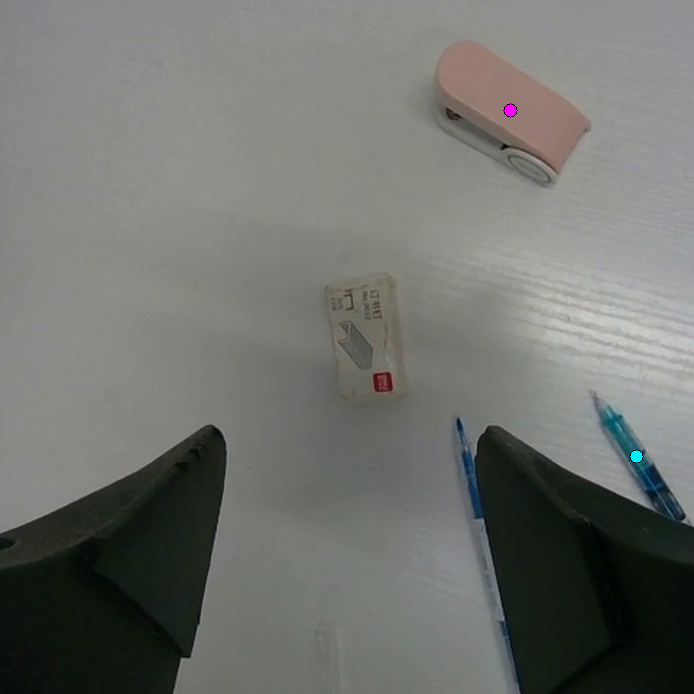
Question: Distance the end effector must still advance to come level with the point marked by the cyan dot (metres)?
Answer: 0.044 m.

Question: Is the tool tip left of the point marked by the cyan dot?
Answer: Yes.

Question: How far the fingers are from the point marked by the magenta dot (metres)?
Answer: 0.147 m.

